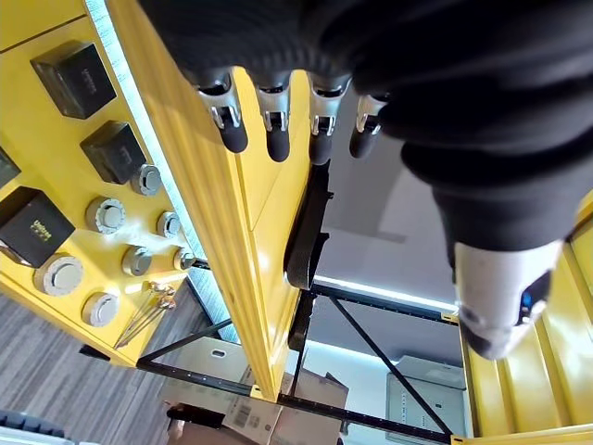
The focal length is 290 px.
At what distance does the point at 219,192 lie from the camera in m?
0.189

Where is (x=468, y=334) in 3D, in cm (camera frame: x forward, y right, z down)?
(9.1, 5.2, 3.0)

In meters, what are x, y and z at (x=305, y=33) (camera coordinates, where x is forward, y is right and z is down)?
(0.059, 0.001, -0.041)

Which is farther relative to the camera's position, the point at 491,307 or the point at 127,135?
the point at 127,135

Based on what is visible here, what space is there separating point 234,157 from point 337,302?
42.16 inches

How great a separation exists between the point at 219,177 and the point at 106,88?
1.932 ft

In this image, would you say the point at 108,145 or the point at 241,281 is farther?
the point at 108,145

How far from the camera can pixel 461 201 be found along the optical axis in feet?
0.204

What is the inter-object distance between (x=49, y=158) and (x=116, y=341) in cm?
53.0

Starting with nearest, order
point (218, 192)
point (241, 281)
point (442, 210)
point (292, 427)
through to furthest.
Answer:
point (442, 210) → point (218, 192) → point (241, 281) → point (292, 427)

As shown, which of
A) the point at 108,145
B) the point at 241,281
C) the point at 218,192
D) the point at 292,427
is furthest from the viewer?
the point at 292,427

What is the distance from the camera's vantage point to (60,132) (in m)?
0.537

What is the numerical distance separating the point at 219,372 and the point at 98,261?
101.9cm

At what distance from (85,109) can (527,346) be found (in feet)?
3.797

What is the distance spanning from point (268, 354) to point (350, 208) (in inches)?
31.15

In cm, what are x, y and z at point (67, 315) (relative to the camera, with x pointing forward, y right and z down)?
(64.3, -51.7, 16.9)

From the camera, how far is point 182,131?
0.157 metres

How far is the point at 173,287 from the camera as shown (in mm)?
1056

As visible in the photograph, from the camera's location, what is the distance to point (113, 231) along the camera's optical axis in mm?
693

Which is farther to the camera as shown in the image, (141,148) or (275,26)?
(141,148)

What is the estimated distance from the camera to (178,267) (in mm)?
1033

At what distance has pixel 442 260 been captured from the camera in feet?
4.239

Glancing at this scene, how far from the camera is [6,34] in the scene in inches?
16.51
